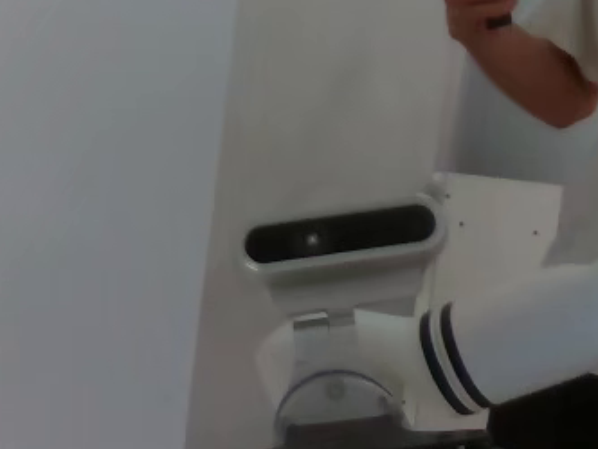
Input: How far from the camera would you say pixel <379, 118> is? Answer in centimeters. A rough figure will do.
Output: Approx. 157 centimeters
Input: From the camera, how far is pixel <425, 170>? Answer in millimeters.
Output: Approx. 1601 millimeters
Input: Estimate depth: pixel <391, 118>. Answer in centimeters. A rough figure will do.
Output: Approx. 158 centimeters
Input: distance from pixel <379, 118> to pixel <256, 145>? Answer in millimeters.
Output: Approx. 182 millimeters
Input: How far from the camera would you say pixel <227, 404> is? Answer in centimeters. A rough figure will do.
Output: Approx. 155 centimeters
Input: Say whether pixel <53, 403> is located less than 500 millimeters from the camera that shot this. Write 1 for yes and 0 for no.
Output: 0
